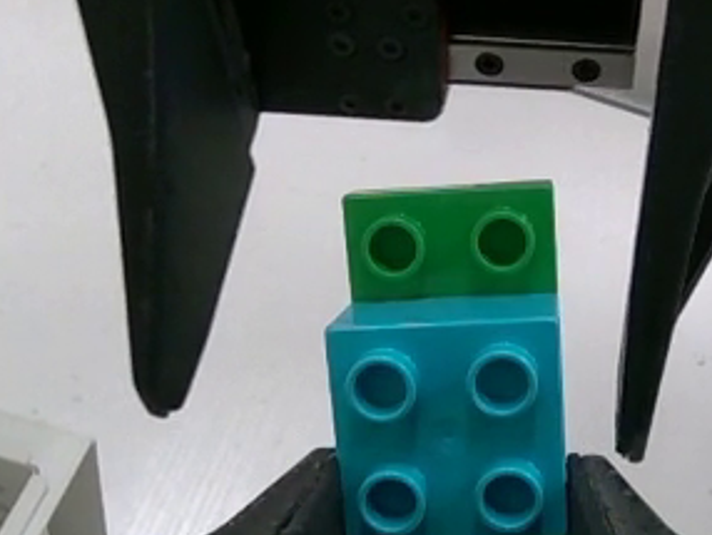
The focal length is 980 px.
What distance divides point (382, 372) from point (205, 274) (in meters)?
0.053

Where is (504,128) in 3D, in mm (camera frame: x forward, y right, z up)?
(676, 103, 95)

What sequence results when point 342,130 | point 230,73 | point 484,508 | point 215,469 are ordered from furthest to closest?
point 342,130, point 215,469, point 230,73, point 484,508

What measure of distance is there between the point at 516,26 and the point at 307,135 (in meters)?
0.450

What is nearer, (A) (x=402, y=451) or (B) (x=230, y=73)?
(A) (x=402, y=451)

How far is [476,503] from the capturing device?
131mm

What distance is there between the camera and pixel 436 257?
14.8 cm

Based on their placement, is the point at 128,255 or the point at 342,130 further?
the point at 342,130

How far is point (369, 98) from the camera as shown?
199 mm

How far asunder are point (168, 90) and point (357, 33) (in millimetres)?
44

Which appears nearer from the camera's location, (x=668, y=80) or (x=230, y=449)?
(x=668, y=80)

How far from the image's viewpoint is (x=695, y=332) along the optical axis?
571 mm

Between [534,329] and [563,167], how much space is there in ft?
1.794

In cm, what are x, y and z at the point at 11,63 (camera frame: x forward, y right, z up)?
(64.1, -20.7, 12.2)

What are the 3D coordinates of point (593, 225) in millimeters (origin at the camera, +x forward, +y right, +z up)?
(622, 154, 28)

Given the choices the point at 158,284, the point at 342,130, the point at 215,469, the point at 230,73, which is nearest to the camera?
the point at 158,284

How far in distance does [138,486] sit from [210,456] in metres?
0.036

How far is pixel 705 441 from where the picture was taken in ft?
1.690

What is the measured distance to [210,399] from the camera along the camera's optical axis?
491mm

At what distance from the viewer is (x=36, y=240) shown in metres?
0.547

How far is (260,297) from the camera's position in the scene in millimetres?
541

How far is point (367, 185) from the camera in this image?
0.614 metres

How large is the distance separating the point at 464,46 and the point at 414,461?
0.311 ft
